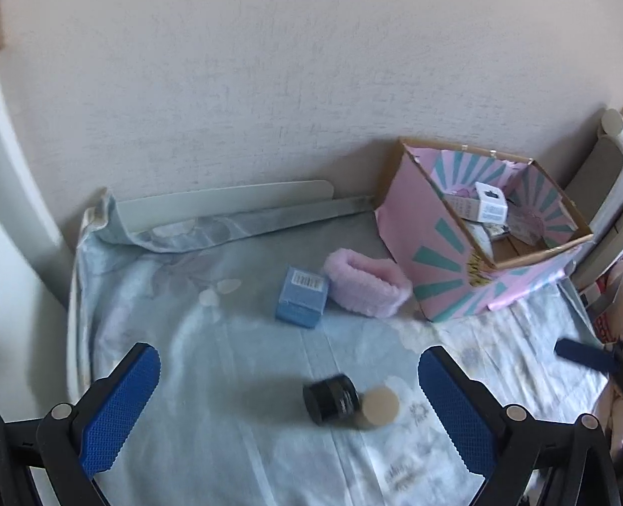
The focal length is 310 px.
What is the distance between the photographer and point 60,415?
0.053 m

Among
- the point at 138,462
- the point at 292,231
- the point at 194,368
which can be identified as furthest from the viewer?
the point at 292,231

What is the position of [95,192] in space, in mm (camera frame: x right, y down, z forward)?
(-201, -61, 234)

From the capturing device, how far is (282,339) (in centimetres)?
25.2

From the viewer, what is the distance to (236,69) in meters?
0.210

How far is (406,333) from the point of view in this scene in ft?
0.929

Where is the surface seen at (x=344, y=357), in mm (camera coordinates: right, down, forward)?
(29, 90, 255)

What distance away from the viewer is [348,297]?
0.270 metres

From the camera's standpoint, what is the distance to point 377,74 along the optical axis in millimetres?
257

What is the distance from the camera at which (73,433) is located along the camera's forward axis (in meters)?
0.050

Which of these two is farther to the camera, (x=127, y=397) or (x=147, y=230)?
(x=147, y=230)

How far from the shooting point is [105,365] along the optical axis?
0.194m

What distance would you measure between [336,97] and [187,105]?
13.6 centimetres

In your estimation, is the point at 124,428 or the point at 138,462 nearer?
the point at 124,428

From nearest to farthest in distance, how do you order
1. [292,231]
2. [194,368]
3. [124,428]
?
1. [124,428]
2. [194,368]
3. [292,231]

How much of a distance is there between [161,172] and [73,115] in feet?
0.339

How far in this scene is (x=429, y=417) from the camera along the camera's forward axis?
23.3 cm

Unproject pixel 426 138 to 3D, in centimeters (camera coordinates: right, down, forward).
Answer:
(14.0, -14.0, 33.7)

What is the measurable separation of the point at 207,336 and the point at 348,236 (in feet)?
0.627

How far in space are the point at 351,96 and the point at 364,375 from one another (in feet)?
0.848

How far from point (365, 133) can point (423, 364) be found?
0.270 meters

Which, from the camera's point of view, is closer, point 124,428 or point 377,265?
point 124,428

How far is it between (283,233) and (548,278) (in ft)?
1.172
